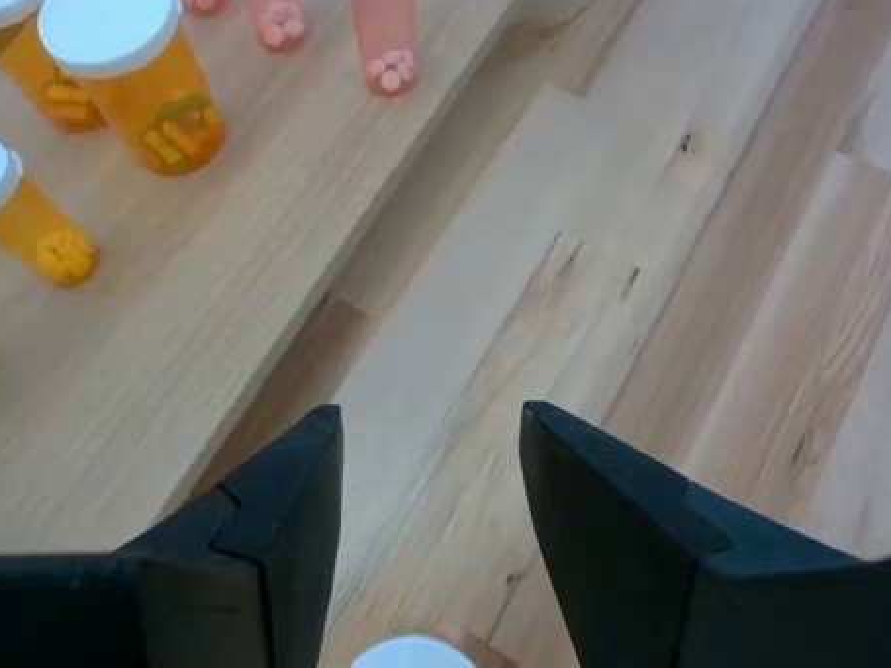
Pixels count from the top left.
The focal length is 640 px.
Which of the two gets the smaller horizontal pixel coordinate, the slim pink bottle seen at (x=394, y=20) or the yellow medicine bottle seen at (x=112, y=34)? the yellow medicine bottle
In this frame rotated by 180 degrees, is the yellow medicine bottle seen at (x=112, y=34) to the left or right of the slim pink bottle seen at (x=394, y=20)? right
